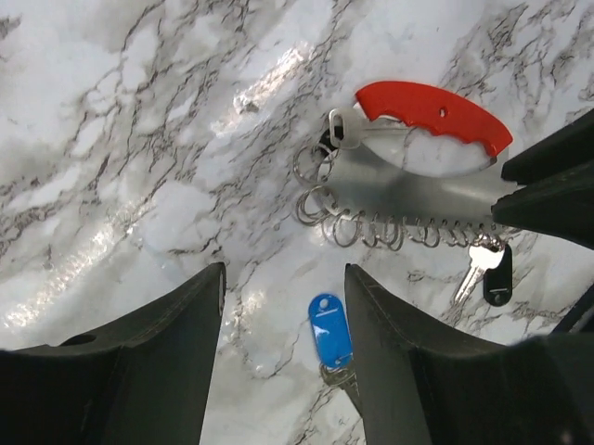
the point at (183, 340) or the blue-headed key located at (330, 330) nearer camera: The point at (183, 340)
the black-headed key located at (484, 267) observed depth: 259 millimetres
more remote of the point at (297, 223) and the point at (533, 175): The point at (297, 223)
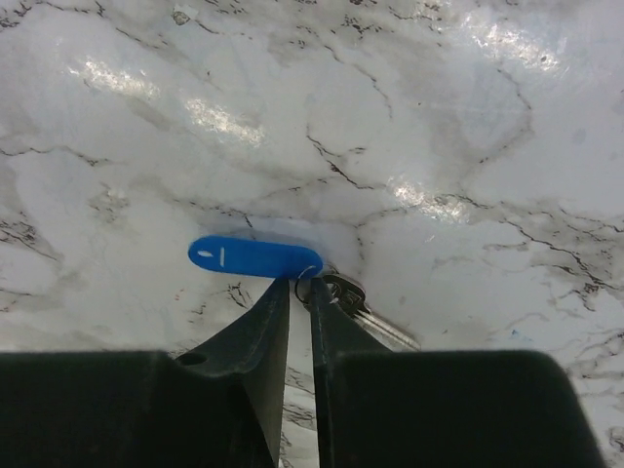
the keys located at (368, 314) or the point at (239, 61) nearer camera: The point at (239, 61)
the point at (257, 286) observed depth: 157 millimetres
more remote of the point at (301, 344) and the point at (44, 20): The point at (301, 344)
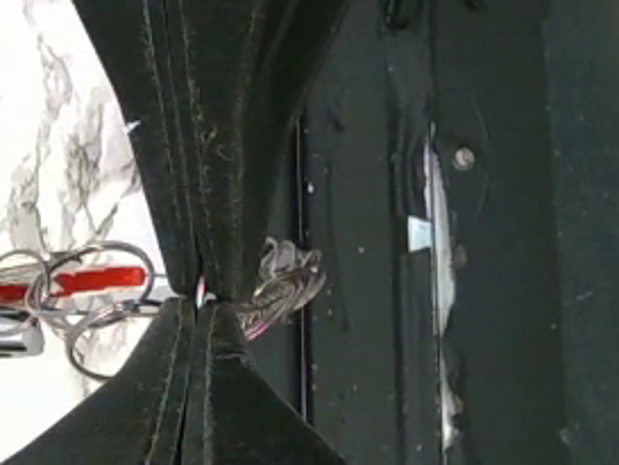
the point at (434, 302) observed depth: 419 millimetres
